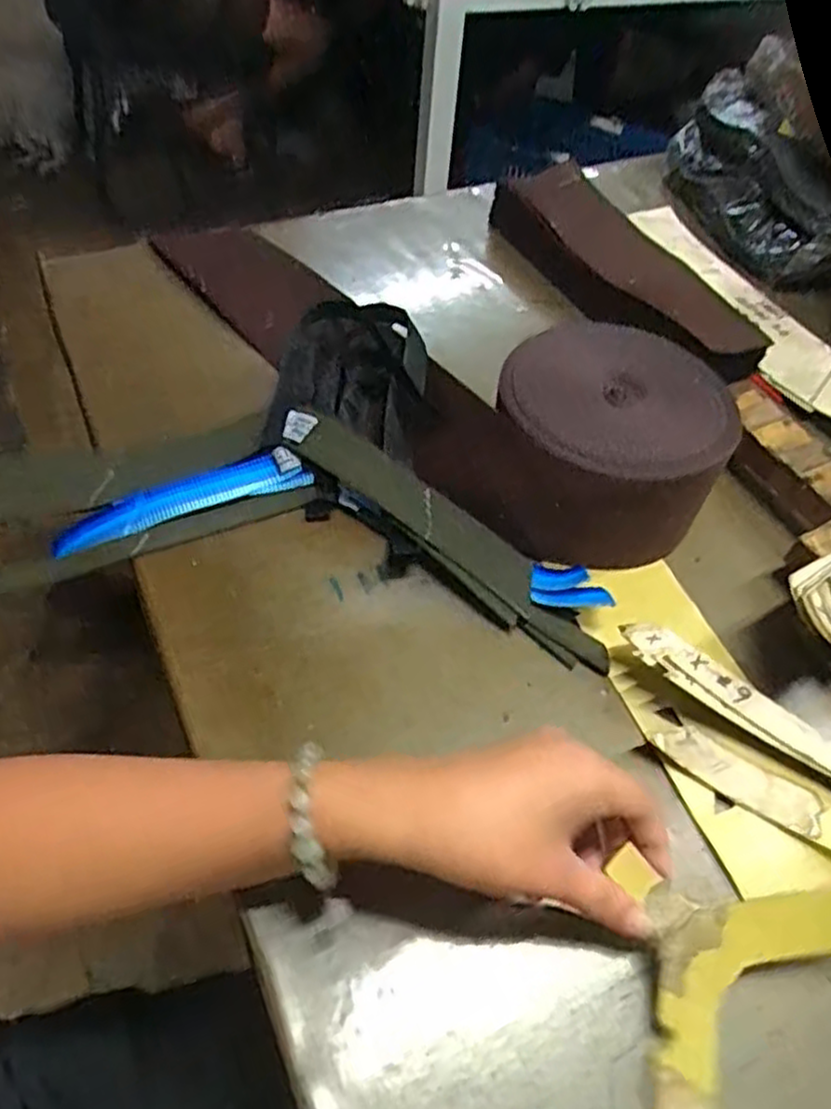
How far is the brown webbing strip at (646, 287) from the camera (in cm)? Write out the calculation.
Opposite edges: (506, 178), (737, 382)
True size: about 26.3 cm
Size in pixels = sqrt((737 - 506)^2 + (382 - 178)^2) = 308 px
Focal length: about 740 px
Depth = focal length * true size / size in pixels = 740 * 26.3 / 308 = 63.2 cm
